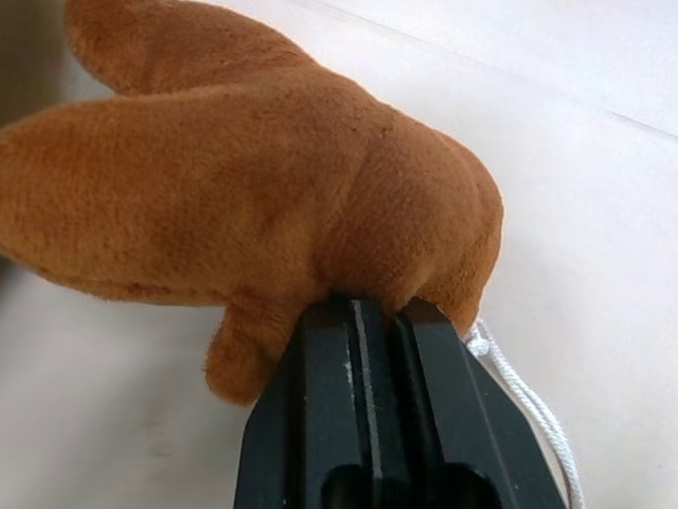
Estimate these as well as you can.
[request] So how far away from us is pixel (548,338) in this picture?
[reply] About 5.7 inches.
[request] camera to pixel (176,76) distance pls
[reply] About 4.2 inches.
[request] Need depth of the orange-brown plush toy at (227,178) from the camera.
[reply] About 3.3 inches.
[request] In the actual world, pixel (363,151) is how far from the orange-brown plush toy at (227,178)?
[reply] About 0.9 inches.
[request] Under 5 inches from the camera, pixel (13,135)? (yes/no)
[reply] Yes.
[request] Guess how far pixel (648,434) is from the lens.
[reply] About 5.2 inches.
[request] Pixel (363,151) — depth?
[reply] About 3.5 inches.
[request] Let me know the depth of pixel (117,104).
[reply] About 3.2 inches.
